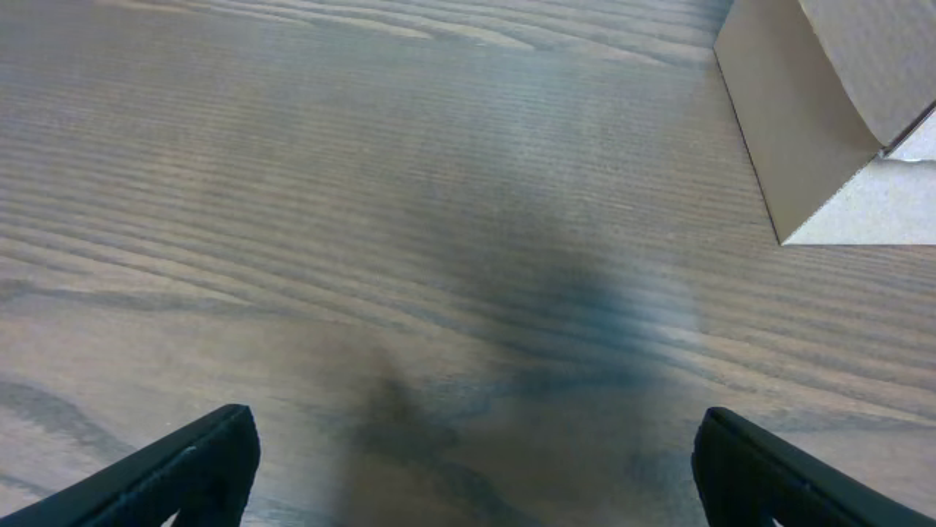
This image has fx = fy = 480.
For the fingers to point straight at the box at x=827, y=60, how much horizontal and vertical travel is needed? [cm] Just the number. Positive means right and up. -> [+13.4, +6.3]
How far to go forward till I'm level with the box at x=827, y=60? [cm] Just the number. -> 12.2
